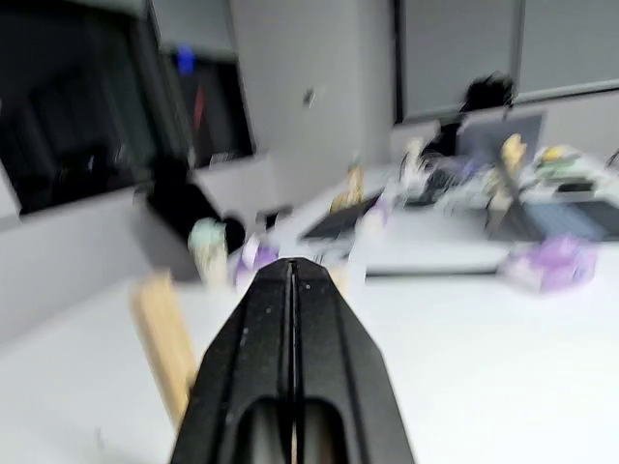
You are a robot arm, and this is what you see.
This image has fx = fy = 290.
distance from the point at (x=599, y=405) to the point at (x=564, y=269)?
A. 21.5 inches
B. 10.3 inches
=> B
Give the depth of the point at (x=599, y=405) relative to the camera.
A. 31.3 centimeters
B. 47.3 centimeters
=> A
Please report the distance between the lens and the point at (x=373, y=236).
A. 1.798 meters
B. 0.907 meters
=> B
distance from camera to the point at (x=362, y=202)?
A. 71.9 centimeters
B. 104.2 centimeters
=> B
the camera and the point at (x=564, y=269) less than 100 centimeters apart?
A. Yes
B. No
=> A
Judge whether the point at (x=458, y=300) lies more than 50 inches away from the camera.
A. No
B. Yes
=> A
